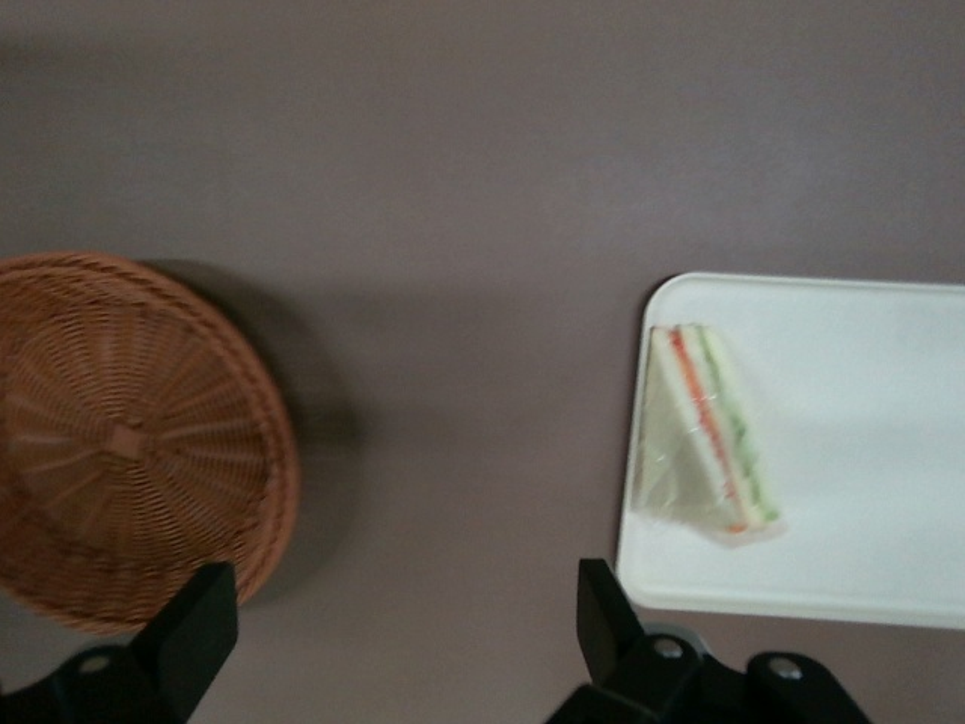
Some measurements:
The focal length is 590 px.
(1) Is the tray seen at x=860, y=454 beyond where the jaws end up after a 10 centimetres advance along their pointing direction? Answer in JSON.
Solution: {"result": true}
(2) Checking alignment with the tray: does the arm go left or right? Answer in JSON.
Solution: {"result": "right"}
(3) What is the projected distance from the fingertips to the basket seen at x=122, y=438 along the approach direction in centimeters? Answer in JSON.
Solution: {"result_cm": 28.6}
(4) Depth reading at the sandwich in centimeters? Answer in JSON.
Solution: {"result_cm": 43.3}
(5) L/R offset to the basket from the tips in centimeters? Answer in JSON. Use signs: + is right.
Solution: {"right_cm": -26.9}
